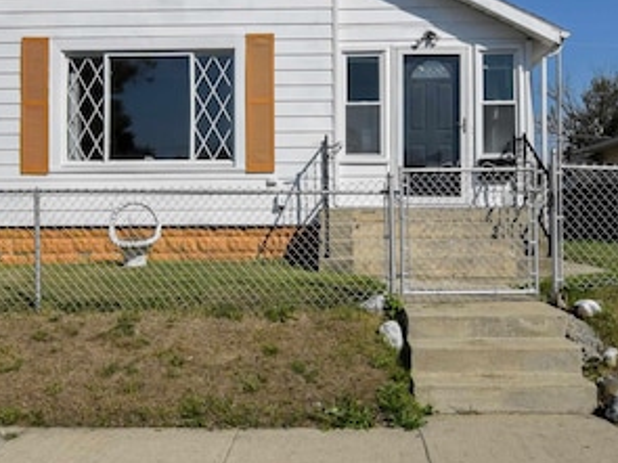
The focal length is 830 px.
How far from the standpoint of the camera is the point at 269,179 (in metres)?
10.7

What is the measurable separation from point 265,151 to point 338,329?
4.31 metres

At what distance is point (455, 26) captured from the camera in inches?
423

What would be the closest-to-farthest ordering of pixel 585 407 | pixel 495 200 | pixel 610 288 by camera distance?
pixel 585 407
pixel 610 288
pixel 495 200

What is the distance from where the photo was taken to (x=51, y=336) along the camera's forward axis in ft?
22.3

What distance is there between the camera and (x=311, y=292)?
7708mm

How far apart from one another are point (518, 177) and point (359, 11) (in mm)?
2972

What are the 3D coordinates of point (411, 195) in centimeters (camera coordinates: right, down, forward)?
(136, -48, 1104)

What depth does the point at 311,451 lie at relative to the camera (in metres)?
5.17

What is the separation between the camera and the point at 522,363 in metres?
6.15

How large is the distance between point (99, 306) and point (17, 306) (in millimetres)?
733

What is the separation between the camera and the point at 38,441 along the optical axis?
5447 mm

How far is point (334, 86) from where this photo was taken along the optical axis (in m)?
10.6

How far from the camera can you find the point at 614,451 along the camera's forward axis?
5164 mm

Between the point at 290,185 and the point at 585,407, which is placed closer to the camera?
the point at 585,407

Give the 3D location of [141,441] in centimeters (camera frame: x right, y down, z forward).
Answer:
(-108, 134, 540)

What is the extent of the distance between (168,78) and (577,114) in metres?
37.3

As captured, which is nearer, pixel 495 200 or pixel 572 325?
pixel 572 325

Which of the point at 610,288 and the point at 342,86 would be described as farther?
the point at 342,86

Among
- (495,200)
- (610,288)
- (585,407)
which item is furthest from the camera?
(495,200)

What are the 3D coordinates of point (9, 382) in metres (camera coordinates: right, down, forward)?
(-2.24, 1.12, 6.21)

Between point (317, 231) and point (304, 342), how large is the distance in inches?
157

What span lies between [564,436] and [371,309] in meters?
2.17
